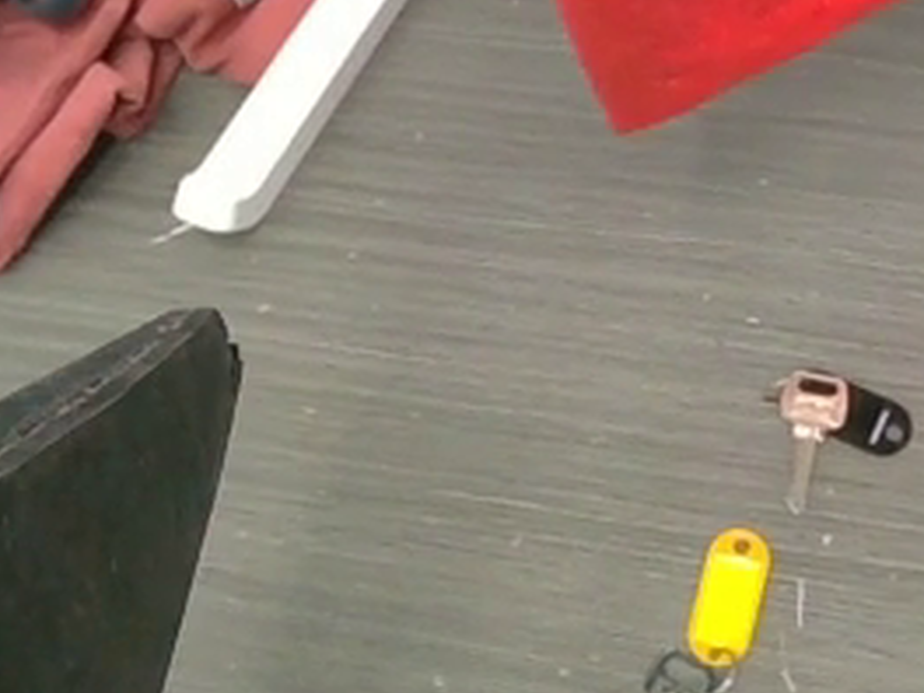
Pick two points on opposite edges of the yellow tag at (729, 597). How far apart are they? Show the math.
Real size: about 4.7 cm
Opposite edges: (713, 662), (746, 530)
Size in the image = sqrt((746 - 713)^2 + (662 - 530)^2) = 136 px
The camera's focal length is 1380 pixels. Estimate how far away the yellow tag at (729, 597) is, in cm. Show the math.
Distance from the camera = focal length * real size / size in the image = 1380 * 4.7 / 136 = 47.7 cm
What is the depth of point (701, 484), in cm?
50.6
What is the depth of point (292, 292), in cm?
57.5
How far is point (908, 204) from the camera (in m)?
0.558
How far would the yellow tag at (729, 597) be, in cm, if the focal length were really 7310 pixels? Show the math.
Distance from the camera = focal length * real size / size in the image = 7310 * 4.7 / 136 = 252.6 cm
